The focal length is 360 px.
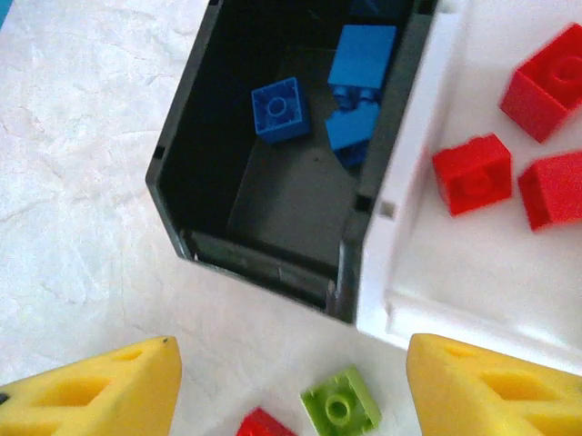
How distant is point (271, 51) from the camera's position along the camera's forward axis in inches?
9.54

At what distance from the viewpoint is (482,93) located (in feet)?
0.685

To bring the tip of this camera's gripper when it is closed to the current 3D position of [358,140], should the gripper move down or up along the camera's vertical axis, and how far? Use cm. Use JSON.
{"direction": "up", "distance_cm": 7.8}

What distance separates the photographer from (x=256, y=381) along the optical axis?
0.758ft

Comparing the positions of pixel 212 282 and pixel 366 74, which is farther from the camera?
pixel 212 282

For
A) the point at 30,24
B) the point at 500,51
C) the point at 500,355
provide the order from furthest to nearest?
the point at 30,24, the point at 500,51, the point at 500,355

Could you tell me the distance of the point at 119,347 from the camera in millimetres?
275

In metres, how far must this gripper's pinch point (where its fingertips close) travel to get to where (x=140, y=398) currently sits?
0.038

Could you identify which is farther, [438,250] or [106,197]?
[106,197]

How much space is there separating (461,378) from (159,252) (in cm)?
24.8

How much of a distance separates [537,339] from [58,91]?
0.440 meters

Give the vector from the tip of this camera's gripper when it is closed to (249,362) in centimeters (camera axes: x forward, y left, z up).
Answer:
(14.2, 2.6, -6.0)

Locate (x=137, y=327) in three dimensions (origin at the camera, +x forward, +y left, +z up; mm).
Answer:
(272, 114, -83)

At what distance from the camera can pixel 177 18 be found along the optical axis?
0.312 m

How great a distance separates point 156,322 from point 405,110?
22.5 cm

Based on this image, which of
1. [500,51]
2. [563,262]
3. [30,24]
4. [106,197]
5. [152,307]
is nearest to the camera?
[563,262]

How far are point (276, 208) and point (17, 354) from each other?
0.894 ft

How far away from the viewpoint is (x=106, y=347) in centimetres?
27.9

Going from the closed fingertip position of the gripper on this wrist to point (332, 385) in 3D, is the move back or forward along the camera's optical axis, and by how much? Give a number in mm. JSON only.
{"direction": "forward", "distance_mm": 101}

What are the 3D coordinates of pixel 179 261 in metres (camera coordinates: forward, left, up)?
(0.268, 0.080, -0.032)

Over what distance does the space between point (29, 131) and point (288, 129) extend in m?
0.297

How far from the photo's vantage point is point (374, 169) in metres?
0.146

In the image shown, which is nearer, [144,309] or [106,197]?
[144,309]

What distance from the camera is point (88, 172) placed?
0.320 meters

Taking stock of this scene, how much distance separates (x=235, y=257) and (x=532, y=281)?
0.159 m

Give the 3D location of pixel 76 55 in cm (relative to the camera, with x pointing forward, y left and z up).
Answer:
(35.4, 21.0, 16.4)

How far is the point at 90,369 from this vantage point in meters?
0.072
